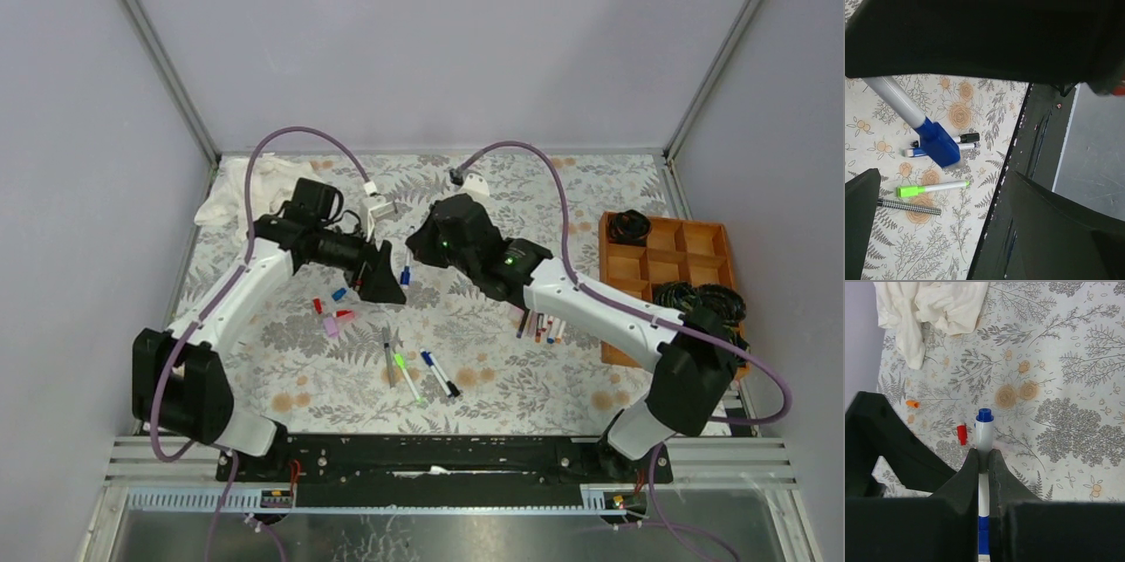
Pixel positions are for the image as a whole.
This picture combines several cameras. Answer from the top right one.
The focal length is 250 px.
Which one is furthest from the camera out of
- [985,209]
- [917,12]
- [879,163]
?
[985,209]

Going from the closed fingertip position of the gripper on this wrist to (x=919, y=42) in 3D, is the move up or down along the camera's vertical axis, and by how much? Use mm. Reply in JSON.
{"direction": "up", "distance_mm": 51}

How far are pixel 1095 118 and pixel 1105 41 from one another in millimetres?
569

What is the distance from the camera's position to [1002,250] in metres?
0.412

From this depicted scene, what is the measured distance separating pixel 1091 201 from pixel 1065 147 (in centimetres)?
14.1

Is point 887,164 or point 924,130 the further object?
point 887,164

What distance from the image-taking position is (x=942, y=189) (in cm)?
34.5

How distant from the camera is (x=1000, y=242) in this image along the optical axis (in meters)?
0.411

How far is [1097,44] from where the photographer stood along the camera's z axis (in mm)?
77

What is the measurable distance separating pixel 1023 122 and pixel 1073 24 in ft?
1.282

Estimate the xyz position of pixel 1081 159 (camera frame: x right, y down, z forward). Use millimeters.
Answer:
(199, 43, 561)

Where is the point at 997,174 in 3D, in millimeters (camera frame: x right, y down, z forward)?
(19, 57, 417)

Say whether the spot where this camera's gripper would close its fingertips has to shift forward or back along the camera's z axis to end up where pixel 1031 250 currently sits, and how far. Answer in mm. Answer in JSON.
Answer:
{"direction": "back", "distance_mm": 37}

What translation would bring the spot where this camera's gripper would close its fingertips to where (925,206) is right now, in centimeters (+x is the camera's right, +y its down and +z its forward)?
(-5.5, 6.9, 17.8)

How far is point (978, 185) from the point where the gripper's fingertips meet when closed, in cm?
25.0

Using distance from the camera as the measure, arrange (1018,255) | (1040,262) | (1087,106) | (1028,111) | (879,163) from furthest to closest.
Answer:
1. (1087,106)
2. (1028,111)
3. (1018,255)
4. (879,163)
5. (1040,262)

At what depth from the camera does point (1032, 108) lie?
0.479 meters

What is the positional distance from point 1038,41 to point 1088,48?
1.4 cm

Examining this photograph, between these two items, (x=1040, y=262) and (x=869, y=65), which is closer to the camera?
(x=869, y=65)

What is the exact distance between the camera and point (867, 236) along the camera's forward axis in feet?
0.378

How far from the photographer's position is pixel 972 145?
0.377 metres

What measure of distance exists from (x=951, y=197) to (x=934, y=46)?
1.000 ft

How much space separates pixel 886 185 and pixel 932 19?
270mm

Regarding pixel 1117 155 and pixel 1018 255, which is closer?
pixel 1018 255

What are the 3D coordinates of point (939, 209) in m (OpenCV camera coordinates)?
(-0.064, 0.095, 0.338)

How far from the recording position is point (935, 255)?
338mm

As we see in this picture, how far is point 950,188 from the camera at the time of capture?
35.6 cm
